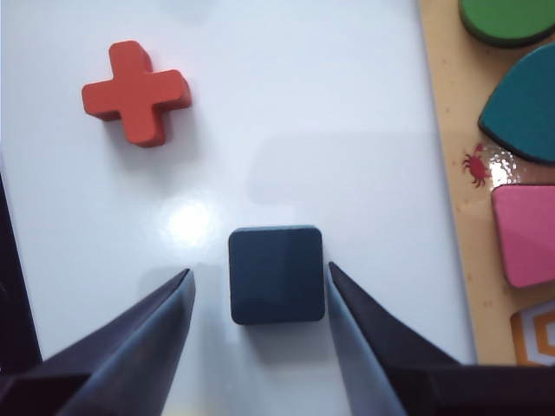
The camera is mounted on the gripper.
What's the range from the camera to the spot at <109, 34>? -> about 0.157 metres
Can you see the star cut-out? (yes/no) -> no
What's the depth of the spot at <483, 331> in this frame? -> about 0.147 metres
